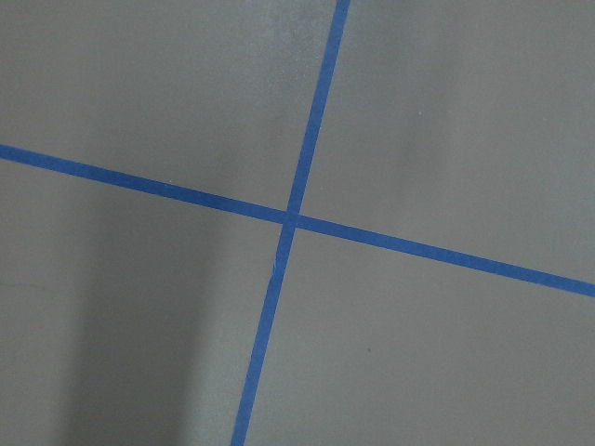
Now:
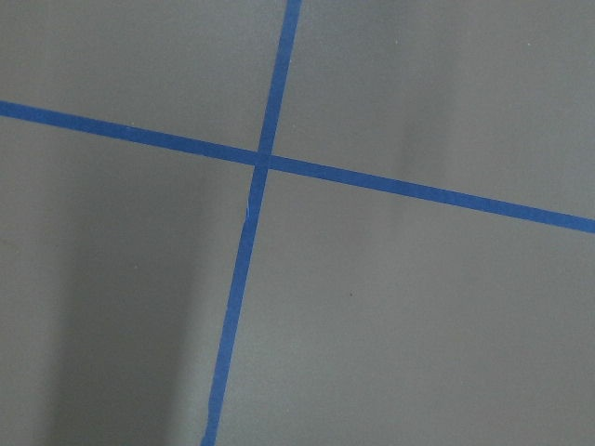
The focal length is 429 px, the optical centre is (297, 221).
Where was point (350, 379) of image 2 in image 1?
[365, 431]
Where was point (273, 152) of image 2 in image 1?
[301, 212]
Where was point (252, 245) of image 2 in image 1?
[277, 300]
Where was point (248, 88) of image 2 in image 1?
[280, 152]
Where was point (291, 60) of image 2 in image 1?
[321, 127]
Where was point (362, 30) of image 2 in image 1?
[388, 101]
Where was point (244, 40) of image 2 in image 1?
[278, 107]
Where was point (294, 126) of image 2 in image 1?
[321, 189]
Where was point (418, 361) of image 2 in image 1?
[431, 416]
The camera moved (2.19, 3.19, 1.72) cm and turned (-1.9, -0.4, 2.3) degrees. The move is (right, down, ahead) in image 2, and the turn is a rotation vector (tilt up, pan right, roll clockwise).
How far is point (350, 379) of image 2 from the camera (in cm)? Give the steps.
Match in image 1: (365, 431)
Lens distortion: small
Corrected for the turn = (365, 431) rotated by (1.9, 0.4, -2.3) degrees = (375, 411)
Shift in y = 411 − 379 = 32 px
Pixels from centre = 411 − 221 = 190 px
Depth = (focal length × move down − pixels from centre × move ahead) / shift = (429 × 3.19 − 190 × 1.72) / 32 = (1368.51 − 326.8) / 32 = 1041.71 / 32 = 32.6 cm
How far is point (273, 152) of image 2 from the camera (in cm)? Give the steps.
Match in image 1: (301, 212)
Lens distortion: small
Corrected for the turn = (301, 212) rotated by (1.9, 0.4, -2.3) degrees = (303, 198)
Shift in y = 198 − 152 = 46 px
Pixels from centre = 198 − 221 = -23 px
Depth = (focal length × move down − pixels from centre × move ahead) / shift = (429 × 3.19 − (-23) × 1.72) / 46 = (1368.51 − (-39.56)) / 46 = 1408.07 / 46 = 30.6 cm
